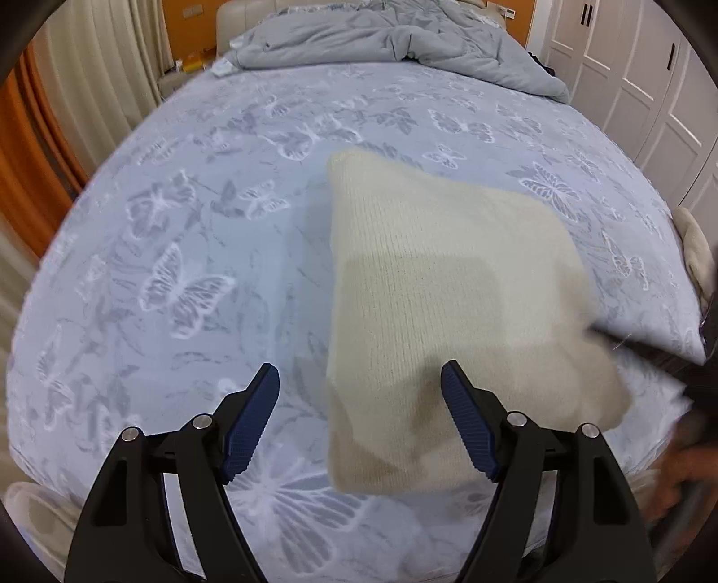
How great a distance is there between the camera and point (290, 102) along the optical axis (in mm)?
487

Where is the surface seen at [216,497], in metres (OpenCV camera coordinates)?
(-0.033, 0.046, 0.045)

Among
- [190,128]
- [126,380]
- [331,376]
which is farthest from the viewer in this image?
[190,128]

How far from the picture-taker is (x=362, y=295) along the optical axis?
0.520ft

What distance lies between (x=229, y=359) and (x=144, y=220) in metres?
0.260

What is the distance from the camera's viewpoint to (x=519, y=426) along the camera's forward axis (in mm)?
68

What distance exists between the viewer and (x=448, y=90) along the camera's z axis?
587 mm

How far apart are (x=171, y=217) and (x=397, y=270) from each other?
0.307 metres

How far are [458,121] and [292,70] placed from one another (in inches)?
23.99

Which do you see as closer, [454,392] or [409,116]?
[454,392]

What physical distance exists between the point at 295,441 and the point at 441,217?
195 millimetres

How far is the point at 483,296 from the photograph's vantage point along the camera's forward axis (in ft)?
0.547

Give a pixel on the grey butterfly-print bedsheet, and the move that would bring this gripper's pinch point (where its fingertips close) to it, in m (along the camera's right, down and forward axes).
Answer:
[188,250], offset (-0.186, -0.083, 0.132)

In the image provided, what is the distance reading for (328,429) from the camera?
0.183 m

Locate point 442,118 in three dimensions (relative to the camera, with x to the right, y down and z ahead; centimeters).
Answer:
(16.6, -35.2, 46.0)

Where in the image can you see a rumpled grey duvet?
[385,40]

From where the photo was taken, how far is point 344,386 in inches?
5.44

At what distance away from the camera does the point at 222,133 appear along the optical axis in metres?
0.413

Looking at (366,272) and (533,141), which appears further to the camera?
(533,141)

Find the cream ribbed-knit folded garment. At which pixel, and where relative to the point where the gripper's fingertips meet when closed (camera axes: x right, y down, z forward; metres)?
(448, 287), offset (0.055, -0.039, 0.033)
